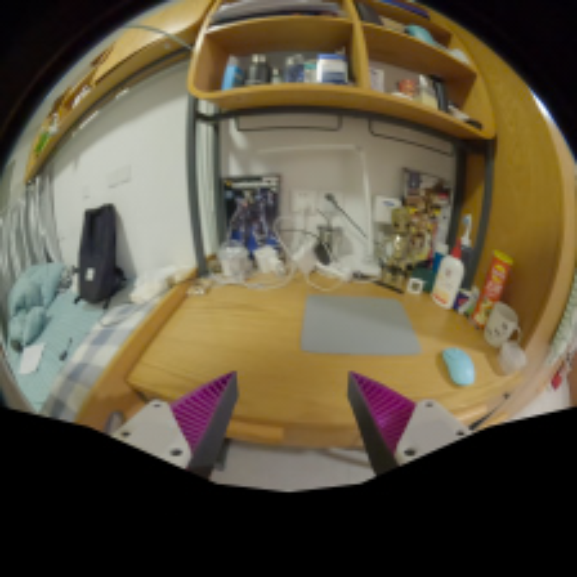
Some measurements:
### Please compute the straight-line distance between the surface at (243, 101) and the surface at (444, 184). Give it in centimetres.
That's roughly 67.1 centimetres.

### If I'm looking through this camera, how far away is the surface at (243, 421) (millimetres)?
I'd say 313 millimetres.

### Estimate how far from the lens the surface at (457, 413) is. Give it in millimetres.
Roughly 279 millimetres.

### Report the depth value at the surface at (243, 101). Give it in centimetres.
Somewhere near 42.1 centimetres.

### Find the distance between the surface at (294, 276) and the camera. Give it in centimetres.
70.0 centimetres from the camera.

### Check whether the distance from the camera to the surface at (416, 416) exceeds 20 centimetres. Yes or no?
No.

